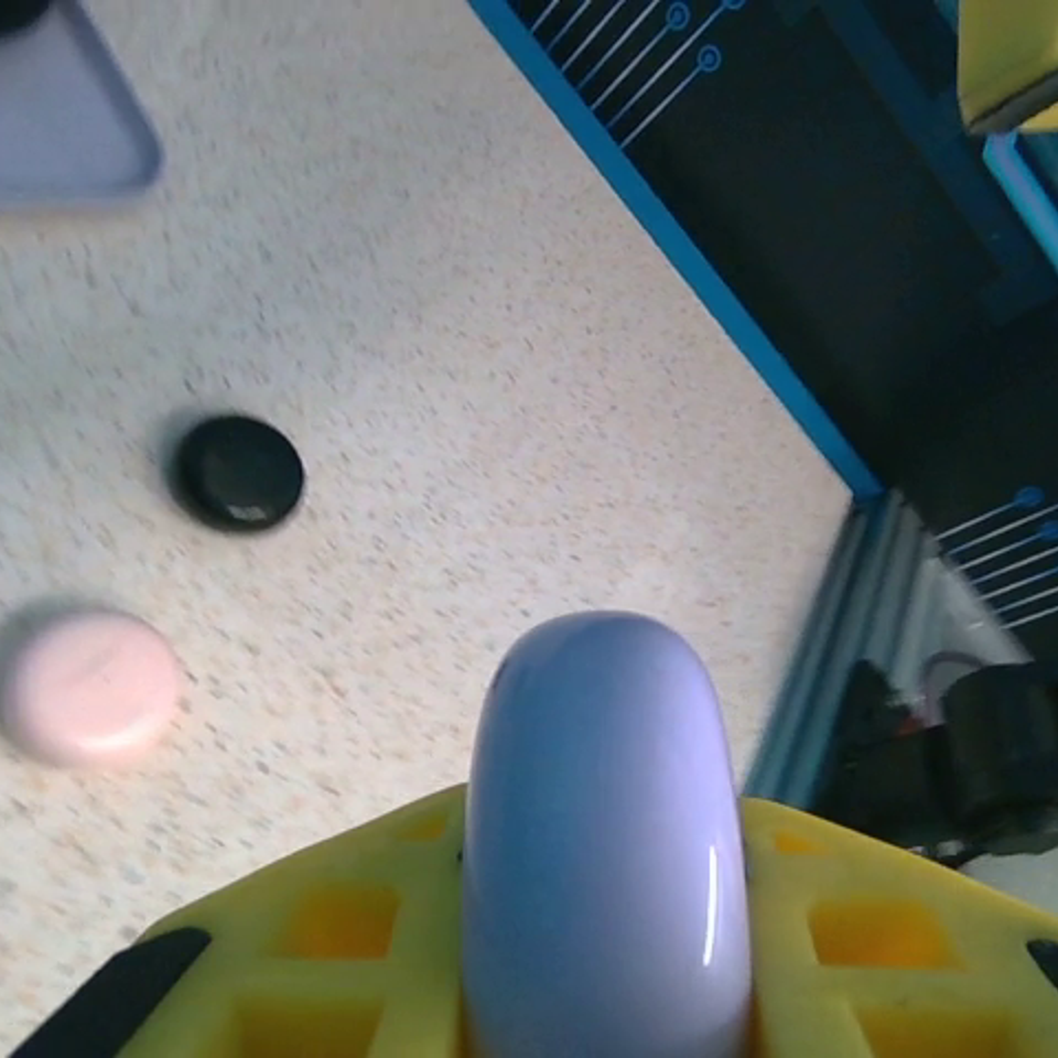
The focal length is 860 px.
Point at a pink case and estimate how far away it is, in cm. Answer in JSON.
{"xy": [87, 684], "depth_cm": 25.6}
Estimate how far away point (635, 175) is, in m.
0.68
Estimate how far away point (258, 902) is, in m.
0.07
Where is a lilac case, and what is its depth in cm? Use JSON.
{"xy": [605, 860], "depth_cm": 5.4}
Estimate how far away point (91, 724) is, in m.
0.25
